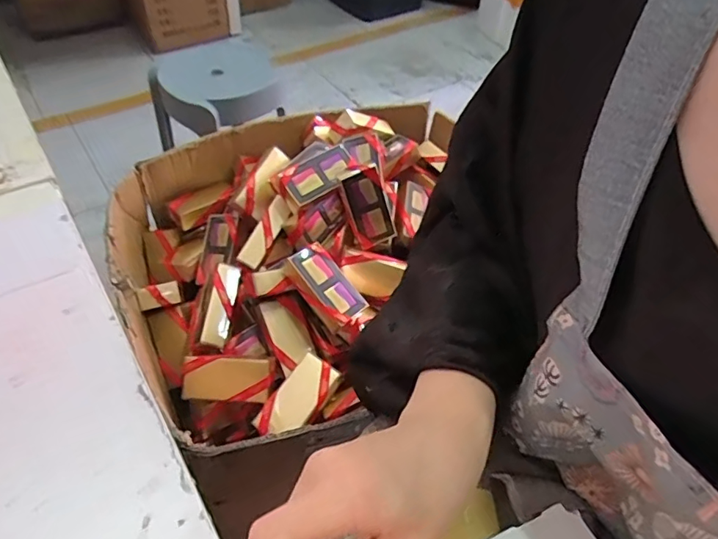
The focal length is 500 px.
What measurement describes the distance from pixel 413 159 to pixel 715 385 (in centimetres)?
75.2

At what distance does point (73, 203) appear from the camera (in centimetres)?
144.6

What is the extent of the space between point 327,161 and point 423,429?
53.9cm

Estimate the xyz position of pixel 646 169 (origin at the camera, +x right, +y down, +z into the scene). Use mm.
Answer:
(117, -41, 206)

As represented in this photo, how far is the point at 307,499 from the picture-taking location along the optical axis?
0.22 metres

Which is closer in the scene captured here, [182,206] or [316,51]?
[182,206]

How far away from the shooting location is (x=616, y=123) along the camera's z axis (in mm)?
210

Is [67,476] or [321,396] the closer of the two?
[67,476]

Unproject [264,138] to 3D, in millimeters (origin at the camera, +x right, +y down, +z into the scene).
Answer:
(-170, -236, 907)

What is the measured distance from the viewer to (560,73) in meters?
0.27

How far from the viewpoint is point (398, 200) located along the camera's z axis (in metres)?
0.83

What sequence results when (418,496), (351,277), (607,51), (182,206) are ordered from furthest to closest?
(182,206)
(351,277)
(607,51)
(418,496)

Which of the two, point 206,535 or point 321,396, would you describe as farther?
point 321,396

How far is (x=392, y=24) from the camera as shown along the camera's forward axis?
232.8 cm

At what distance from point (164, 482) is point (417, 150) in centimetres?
74.7

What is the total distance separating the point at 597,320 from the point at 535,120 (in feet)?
0.38

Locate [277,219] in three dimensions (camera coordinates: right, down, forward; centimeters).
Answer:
(-11.9, -7.4, 73.9)

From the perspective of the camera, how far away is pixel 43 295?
0.36 metres

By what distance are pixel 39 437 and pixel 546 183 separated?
1.097 ft

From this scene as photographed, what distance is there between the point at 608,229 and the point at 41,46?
2.72 m

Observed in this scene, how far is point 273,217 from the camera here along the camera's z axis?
2.416 ft

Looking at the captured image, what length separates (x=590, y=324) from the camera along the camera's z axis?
242 mm

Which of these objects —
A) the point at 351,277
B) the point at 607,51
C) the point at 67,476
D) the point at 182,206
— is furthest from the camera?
the point at 182,206
